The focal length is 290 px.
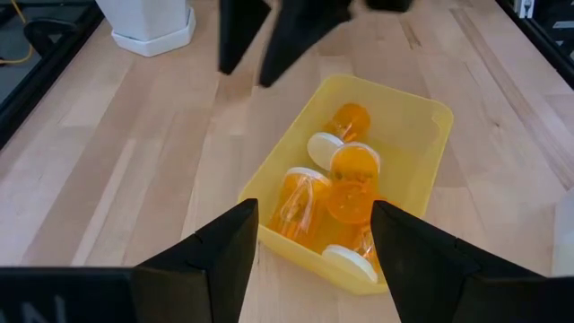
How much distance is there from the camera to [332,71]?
0.41 meters

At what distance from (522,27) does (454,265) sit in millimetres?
601

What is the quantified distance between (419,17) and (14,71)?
0.64 metres

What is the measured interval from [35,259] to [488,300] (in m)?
0.34

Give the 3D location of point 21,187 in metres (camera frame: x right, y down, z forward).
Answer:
(-0.288, 0.024, 0.308)

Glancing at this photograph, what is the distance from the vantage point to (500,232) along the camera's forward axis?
10.47 inches

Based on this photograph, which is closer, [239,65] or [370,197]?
[370,197]

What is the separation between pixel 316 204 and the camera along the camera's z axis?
243mm

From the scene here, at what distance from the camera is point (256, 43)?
0.46 meters

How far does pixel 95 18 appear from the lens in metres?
0.51

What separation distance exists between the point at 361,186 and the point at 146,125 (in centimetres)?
27.1

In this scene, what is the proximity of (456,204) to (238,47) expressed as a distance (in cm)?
25.0

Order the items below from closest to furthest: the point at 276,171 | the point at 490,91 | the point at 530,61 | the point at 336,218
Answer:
the point at 336,218, the point at 276,171, the point at 490,91, the point at 530,61

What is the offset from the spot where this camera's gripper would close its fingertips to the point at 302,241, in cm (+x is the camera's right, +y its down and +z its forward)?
(0.0, 4.3, 12.4)

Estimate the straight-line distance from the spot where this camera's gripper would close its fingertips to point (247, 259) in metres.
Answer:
0.03

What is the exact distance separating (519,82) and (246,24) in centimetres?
38.9

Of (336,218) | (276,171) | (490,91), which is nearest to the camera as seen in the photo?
(336,218)

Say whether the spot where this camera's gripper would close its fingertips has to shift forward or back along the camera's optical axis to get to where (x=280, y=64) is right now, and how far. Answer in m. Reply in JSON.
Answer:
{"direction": "forward", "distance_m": 0.083}

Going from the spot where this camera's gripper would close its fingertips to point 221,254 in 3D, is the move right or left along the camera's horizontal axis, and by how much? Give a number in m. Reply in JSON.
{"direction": "left", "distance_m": 0.026}

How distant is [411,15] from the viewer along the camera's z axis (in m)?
0.51

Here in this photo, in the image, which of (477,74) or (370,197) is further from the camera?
(477,74)

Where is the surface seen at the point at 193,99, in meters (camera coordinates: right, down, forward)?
(-0.129, -0.088, 0.387)

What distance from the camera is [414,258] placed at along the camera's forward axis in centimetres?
7.4

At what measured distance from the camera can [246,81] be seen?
0.41 metres

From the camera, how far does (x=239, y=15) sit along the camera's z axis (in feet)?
0.70

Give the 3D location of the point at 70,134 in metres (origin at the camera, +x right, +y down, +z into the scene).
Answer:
(-0.270, -0.038, 0.353)

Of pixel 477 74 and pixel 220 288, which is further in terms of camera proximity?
pixel 477 74
